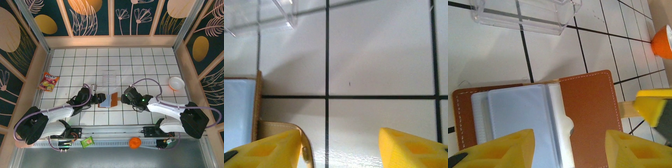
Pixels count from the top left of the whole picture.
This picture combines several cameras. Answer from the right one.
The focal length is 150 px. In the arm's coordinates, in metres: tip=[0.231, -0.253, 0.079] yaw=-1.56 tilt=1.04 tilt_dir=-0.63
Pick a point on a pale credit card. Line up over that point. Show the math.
Pale credit card: at (560, 142)
Going straight down, the gripper lands at: (514, 134)
Gap right in the image ≈ 0.043 m
Gap up in the image ≈ -0.008 m
Image right, in the arm's axes = (cos(yaw), sin(yaw)) = (cos(-1.56), sin(-1.56)) = (0.011, -1.000)
Image up, in the arm's axes = (-sin(yaw), cos(yaw)) = (1.000, 0.011)
Move = gap right · image right + gap up · image up = 0.043 · (0.011, -1.000) + (-0.008) · (1.000, 0.011) = (-0.008, -0.043) m
Target = tip + move = (0.231, -0.253) + (-0.008, -0.043) = (0.223, -0.296) m
Distance to move = √((-0.008)² + (-0.043)²) = 0.044 m
Lined up before moving (within 0.02 m)? 0.044 ≥ 0.02, so no
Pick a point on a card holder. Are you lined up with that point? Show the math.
Card holder: at (589, 115)
Going straight down, the gripper lands at: (514, 134)
Gap right in the image ≈ 0.065 m
Gap up in the image ≈ 0.019 m
Image right, in the arm's axes = (cos(yaw), sin(yaw)) = (cos(-1.56), sin(-1.56)) = (0.011, -1.000)
Image up, in the arm's axes = (-sin(yaw), cos(yaw)) = (1.000, 0.011)
Move = gap right · image right + gap up · image up = 0.065 · (0.011, -1.000) + 0.019 · (1.000, 0.011) = (0.020, -0.065) m
Target = tip + move = (0.231, -0.253) + (0.020, -0.065) = (0.251, -0.318) m
Distance to move = √(0.020² + (-0.065)²) = 0.068 m
Lined up (within 0.02 m)? 0.068 ≥ 0.02, so no
